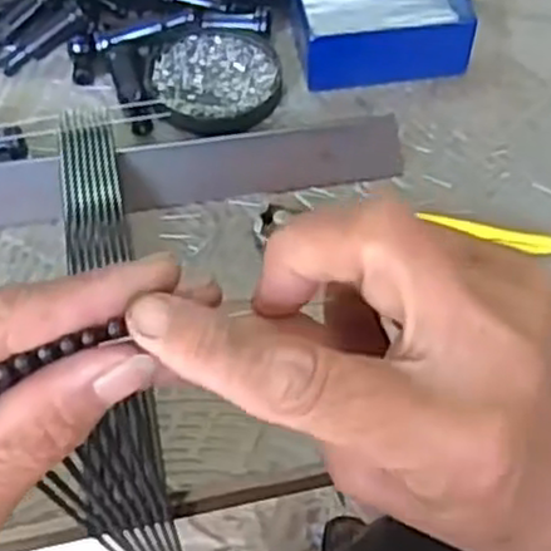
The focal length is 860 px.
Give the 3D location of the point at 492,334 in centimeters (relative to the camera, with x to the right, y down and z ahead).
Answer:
(4.8, 1.3, 19.1)

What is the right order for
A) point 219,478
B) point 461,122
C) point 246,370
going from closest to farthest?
point 246,370
point 219,478
point 461,122

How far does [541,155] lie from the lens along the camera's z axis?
1.725 feet

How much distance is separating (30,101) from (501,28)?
32.7 cm

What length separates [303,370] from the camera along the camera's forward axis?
0.187m

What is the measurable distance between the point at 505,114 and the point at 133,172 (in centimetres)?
24.2

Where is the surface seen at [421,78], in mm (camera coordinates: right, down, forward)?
(97, -131, 562)

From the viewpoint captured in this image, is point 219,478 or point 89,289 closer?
point 89,289

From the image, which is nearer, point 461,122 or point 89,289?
point 89,289

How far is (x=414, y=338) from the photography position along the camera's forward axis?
0.637ft

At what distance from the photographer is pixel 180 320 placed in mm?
199

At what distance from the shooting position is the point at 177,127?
20.65 inches

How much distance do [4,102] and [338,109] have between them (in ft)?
0.700

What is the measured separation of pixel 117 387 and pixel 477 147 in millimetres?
378

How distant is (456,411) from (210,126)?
1.215ft

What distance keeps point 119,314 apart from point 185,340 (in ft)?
0.060

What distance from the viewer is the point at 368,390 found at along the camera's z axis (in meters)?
0.187

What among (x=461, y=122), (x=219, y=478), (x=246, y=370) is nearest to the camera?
(x=246, y=370)

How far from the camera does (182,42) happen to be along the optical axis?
0.566m

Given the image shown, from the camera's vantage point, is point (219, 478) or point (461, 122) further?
point (461, 122)

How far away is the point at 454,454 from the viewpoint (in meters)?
0.185

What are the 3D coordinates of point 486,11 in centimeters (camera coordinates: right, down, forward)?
(15.3, -19.1, 60.4)

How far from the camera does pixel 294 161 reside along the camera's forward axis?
51.2 cm
